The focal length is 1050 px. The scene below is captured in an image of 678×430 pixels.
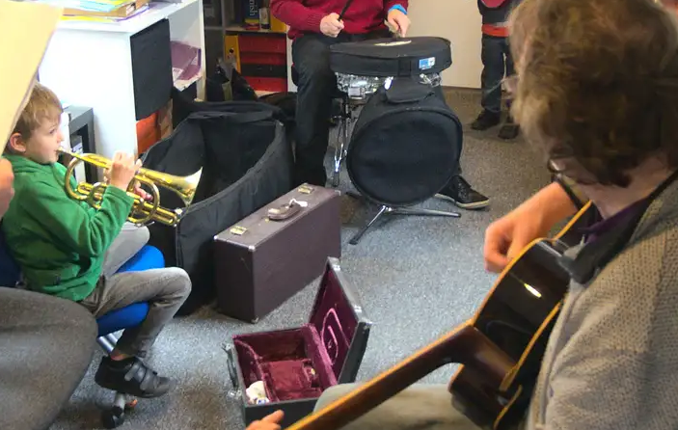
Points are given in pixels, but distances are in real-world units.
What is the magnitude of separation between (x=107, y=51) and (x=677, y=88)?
2.49m

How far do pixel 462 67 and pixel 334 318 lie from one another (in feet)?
8.70

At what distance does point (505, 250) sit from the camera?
1.72 metres

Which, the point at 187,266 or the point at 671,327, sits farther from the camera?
the point at 187,266

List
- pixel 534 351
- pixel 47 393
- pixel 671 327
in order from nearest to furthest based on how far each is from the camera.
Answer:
pixel 671 327 → pixel 534 351 → pixel 47 393

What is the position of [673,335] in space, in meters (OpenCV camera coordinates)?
(0.36, 0.13, 1.16)

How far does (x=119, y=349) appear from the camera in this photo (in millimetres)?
2491

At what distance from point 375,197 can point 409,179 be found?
0.12 metres

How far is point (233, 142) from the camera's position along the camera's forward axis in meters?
3.39

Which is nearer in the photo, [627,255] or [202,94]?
[627,255]

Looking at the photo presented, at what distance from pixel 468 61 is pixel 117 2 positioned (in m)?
2.00

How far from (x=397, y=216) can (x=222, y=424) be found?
126cm

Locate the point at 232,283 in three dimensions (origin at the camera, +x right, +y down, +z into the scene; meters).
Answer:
(-0.29, 0.19, 2.86)

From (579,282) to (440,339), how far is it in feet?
0.89

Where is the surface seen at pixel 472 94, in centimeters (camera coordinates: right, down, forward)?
(62, -56, 486)

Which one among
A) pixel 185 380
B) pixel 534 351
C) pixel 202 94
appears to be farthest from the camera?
pixel 202 94

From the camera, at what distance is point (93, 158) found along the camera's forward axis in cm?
237

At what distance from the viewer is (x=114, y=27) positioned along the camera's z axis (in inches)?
130

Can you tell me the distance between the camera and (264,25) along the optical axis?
4.63 m

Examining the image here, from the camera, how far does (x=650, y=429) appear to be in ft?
3.84

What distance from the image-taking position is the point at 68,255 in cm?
222

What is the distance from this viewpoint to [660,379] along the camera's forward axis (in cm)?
116

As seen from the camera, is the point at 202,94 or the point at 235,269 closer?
the point at 235,269
